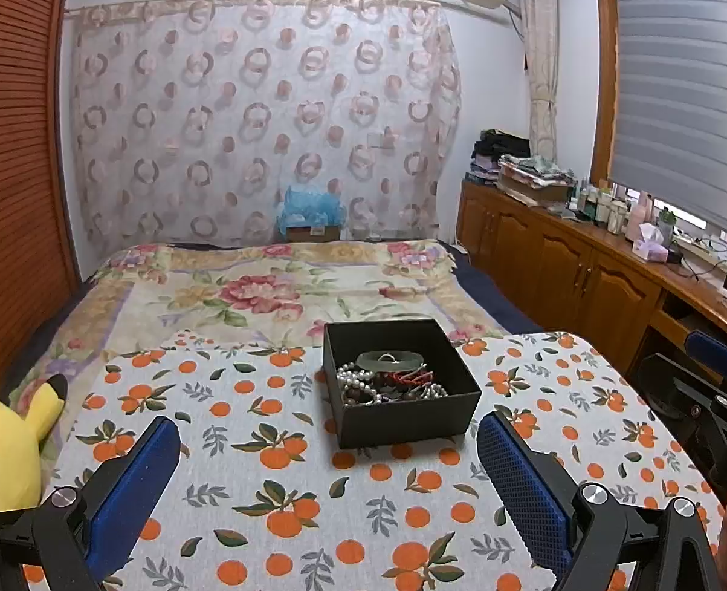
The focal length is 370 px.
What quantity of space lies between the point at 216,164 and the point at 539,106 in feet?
6.290

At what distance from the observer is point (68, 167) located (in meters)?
1.544

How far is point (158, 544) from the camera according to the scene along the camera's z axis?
200mm

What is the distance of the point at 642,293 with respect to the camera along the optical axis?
1106 millimetres

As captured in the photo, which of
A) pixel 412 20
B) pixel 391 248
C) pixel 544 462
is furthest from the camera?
pixel 412 20

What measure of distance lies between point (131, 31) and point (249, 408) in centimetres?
220.7

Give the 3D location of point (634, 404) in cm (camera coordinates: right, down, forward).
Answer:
(36.6, 13.8, 38.4)

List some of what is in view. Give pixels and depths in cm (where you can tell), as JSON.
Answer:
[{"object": "pearl strand", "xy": [361, 380]}, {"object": "open black box", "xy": [400, 383], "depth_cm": 35.5}, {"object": "orange-print cloth", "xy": [306, 537], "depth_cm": 23.3}]

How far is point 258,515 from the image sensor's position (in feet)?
0.800

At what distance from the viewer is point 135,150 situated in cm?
169.4

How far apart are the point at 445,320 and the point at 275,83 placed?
1.592m

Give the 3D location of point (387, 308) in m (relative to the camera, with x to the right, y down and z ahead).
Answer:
(0.074, 0.039, 1.143)

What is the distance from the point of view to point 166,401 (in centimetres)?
33.6

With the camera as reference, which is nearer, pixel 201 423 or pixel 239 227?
pixel 201 423

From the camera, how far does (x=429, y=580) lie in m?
0.207

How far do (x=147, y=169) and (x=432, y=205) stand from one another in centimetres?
173.4

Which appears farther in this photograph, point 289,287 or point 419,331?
point 289,287

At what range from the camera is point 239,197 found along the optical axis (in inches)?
78.98
